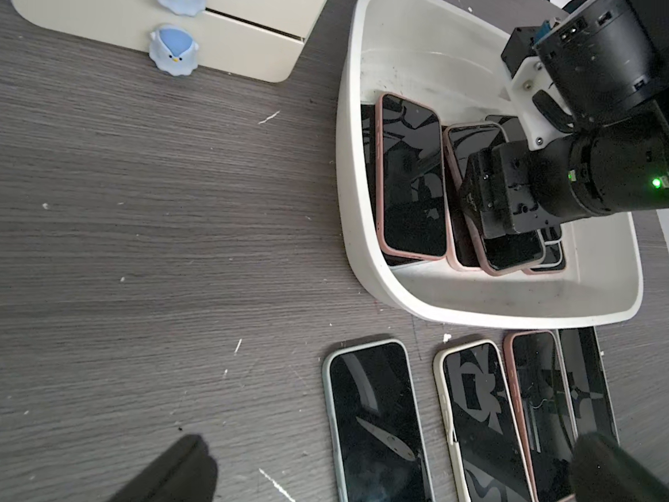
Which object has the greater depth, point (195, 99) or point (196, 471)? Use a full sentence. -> Of the two, point (195, 99) and point (196, 471), the farther is point (195, 99).
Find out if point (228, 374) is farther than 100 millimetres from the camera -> Yes
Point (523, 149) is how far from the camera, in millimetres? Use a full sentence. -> Point (523, 149) appears at a camera distance of 279 millimetres.
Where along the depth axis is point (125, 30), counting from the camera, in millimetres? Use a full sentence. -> The range from the camera to point (125, 30) is 277 millimetres.
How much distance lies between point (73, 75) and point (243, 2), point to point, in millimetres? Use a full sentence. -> The distance from point (73, 75) to point (243, 2) is 122 millimetres.
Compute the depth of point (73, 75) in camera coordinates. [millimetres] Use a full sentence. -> The camera's distance to point (73, 75) comes out to 277 millimetres.
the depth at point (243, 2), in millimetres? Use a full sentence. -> The distance from the camera to point (243, 2) is 260 millimetres.
